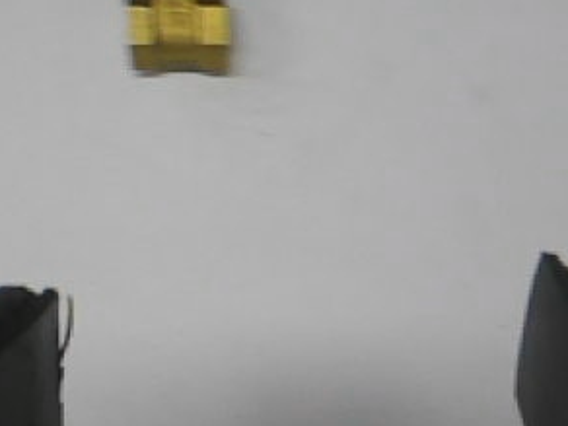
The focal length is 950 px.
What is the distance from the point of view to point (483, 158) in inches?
13.16

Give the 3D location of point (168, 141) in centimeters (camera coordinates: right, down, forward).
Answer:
(-4.0, -2.5, 32.7)

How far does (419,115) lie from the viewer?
1.102 feet

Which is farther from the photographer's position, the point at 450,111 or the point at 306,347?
the point at 450,111

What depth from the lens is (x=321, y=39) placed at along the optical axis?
1.112 ft

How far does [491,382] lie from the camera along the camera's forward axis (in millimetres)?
318

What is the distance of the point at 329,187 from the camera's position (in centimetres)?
32.8

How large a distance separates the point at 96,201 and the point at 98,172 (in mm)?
10

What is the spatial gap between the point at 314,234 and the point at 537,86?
0.324 feet

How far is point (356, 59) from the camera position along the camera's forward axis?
0.338 m

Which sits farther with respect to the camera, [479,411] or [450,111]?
[450,111]

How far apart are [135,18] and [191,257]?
0.081m

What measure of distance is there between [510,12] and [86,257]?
0.175 meters

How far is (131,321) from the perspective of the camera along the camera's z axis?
1.028ft

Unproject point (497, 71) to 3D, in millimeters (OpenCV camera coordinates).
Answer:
(77, -51, 342)

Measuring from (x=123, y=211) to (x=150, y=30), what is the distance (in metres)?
0.061

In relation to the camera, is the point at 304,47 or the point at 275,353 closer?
the point at 275,353

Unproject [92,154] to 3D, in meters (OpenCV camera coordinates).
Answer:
(-0.065, -0.020, 0.324)

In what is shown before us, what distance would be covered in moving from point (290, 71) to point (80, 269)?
0.325 ft

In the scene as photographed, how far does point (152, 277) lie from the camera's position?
317mm

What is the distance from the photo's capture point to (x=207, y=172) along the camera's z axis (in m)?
0.326
